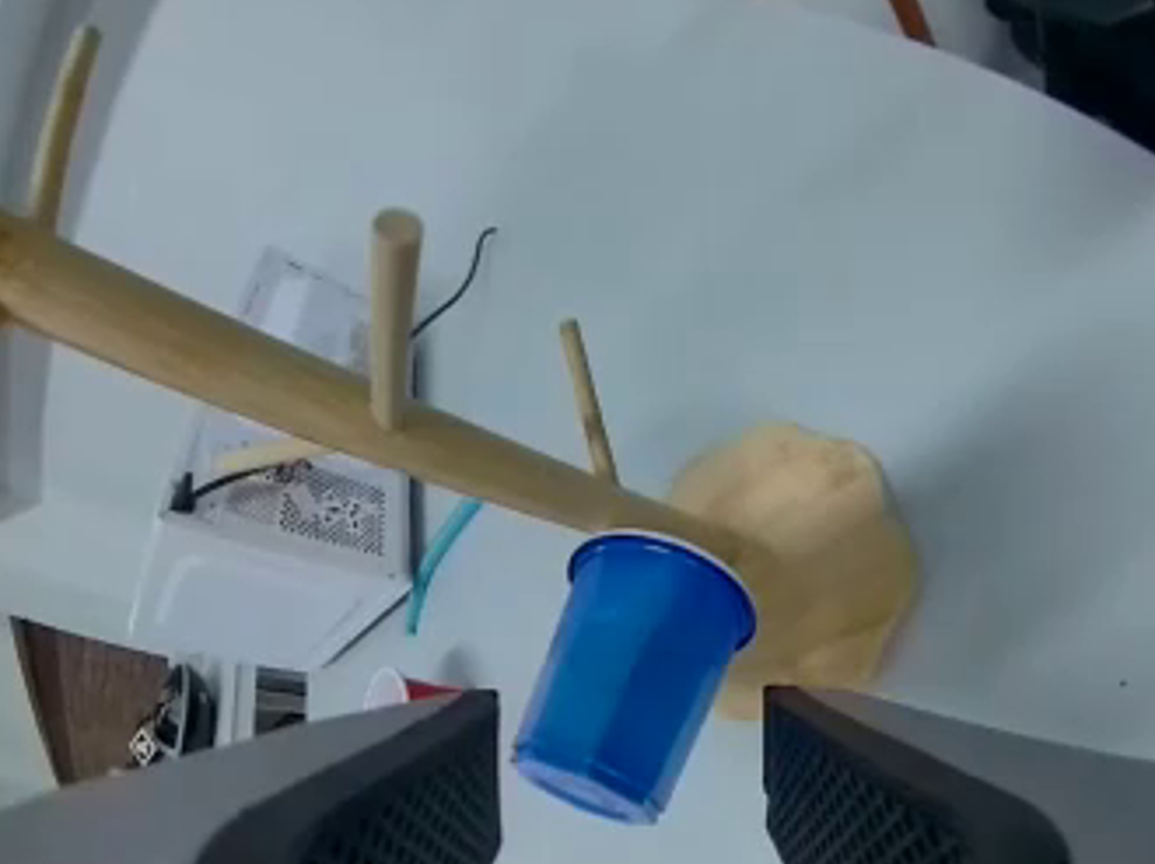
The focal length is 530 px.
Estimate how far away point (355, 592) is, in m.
0.47
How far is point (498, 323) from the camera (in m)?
0.60
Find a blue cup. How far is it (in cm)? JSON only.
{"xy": [635, 676], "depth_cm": 14.4}
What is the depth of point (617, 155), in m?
0.56
